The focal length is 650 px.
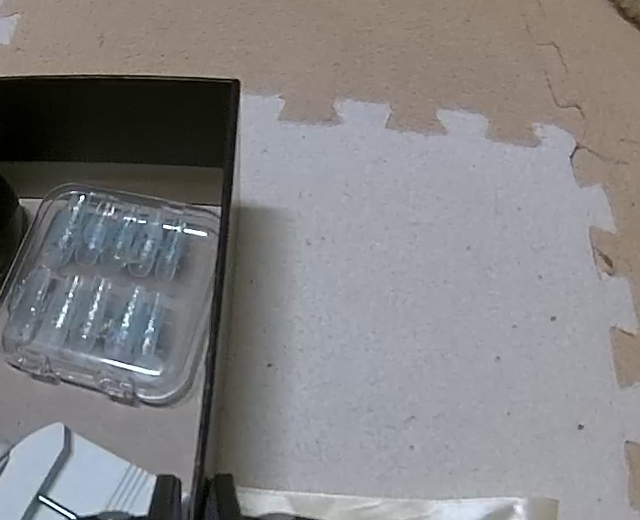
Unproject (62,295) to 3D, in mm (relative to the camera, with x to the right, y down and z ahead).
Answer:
(-87, 11, 208)

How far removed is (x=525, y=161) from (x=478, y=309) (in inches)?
3.23

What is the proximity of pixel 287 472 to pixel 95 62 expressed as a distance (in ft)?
0.676

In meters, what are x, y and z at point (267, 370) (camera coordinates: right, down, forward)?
(-0.018, 0.038, 0.219)

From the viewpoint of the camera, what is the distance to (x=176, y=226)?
22.3cm

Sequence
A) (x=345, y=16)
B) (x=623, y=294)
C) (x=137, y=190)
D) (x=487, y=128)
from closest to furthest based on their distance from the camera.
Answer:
1. (x=137, y=190)
2. (x=623, y=294)
3. (x=487, y=128)
4. (x=345, y=16)

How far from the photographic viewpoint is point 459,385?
225 millimetres

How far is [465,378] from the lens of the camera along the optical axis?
226 millimetres

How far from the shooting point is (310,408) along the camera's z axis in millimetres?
214

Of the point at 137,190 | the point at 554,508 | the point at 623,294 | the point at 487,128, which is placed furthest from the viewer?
the point at 487,128

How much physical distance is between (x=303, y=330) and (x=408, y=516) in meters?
0.074

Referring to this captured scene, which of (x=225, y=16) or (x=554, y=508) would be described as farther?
(x=225, y=16)

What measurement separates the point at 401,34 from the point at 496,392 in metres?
0.185

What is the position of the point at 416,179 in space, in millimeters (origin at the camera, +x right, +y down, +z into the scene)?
(41, -34, 268)

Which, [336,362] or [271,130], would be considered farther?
[271,130]

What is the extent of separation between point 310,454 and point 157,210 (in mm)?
100

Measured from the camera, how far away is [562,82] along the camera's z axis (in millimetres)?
315

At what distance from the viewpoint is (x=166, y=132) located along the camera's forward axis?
0.211m

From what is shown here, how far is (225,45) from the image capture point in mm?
297

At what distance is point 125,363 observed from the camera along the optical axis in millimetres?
202

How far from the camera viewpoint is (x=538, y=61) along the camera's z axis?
32.0 centimetres

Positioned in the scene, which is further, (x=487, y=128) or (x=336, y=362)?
(x=487, y=128)

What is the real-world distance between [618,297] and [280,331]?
14.4 centimetres
